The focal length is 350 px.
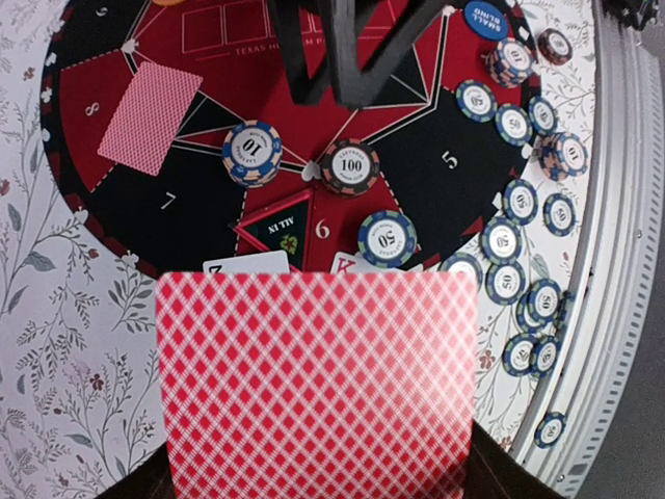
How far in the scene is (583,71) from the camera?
0.287 meters

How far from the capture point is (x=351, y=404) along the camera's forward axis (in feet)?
0.203

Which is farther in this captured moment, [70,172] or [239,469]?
[70,172]

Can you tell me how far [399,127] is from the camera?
0.262 metres

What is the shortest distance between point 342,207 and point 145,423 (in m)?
0.237

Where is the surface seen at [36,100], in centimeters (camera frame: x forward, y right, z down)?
(23.5, -27.6, -13.6)

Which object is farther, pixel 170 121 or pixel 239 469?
pixel 170 121

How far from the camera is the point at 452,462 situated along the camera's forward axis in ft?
0.212

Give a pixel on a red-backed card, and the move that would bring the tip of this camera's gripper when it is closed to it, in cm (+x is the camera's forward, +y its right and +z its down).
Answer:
(318, 386), offset (-3.3, -0.2, -2.6)

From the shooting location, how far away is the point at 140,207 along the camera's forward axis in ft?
0.796

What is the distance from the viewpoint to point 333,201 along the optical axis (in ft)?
0.838

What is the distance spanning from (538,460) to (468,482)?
0.314m

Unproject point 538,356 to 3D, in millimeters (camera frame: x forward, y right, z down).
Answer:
(263, 183, 97)

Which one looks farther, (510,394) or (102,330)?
(510,394)

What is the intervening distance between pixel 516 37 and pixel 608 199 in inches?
7.33

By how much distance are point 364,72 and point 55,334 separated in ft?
1.002

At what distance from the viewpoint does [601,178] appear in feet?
0.925

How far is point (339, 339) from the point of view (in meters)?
0.063
